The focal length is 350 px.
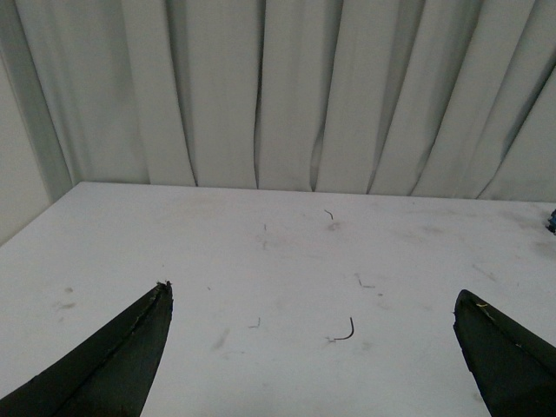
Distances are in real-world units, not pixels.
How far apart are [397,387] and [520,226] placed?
45.2 cm

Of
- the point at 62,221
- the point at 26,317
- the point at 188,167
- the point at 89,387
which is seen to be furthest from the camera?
the point at 188,167

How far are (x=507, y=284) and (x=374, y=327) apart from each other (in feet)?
0.759

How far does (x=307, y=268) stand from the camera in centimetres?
51.2

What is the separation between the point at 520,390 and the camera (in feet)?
0.250

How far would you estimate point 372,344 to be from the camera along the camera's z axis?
400 millimetres

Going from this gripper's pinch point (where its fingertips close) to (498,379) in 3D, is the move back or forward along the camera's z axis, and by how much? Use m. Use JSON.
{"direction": "back", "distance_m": 0.019}

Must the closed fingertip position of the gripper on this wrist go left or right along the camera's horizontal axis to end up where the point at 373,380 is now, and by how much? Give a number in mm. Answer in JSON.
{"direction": "right", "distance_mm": 91}

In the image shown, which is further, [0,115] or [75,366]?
[0,115]

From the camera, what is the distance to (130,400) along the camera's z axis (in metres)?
0.079

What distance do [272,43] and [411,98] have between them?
0.805ft

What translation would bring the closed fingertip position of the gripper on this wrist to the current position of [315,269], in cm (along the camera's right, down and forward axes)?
(4.7, 6.2, 40.9)

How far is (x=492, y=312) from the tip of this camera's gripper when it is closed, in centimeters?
4.8

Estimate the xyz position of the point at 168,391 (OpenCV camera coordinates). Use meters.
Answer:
(-0.109, 0.177, 0.342)

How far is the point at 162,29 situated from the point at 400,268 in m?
0.512

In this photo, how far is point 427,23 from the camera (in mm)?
509

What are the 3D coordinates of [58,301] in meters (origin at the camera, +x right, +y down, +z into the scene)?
(-0.281, 0.112, 0.440)

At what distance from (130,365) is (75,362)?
0.042ft

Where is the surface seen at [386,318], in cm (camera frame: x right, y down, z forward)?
(13.6, 13.2, 43.5)

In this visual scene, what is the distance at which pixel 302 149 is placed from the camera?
64.7 cm

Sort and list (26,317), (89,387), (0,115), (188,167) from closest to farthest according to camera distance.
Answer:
1. (89,387)
2. (26,317)
3. (0,115)
4. (188,167)

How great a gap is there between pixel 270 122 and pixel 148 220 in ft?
0.899

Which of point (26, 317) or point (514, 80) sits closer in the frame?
point (26, 317)

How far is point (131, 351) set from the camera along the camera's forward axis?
0.253 ft

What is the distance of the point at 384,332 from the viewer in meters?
0.416

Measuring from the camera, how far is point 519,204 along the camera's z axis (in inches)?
27.62

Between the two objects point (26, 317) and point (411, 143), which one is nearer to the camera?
point (26, 317)
